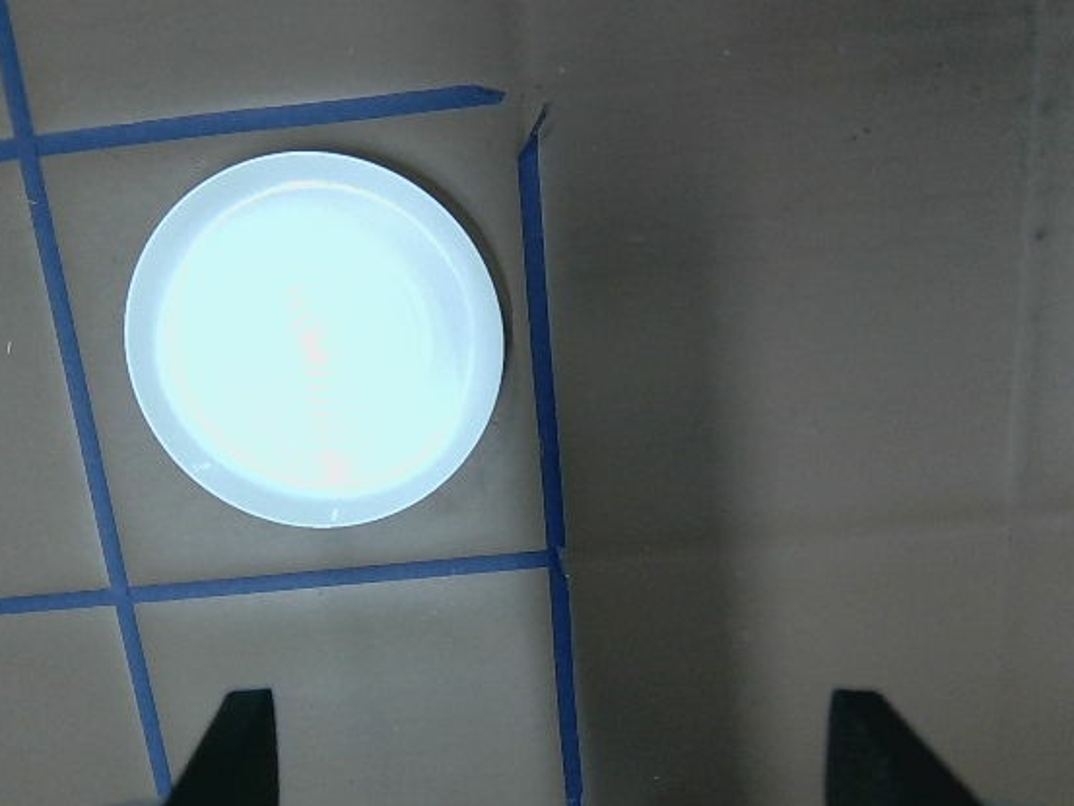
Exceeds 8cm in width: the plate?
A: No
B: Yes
B
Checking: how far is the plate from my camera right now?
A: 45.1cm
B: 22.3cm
A
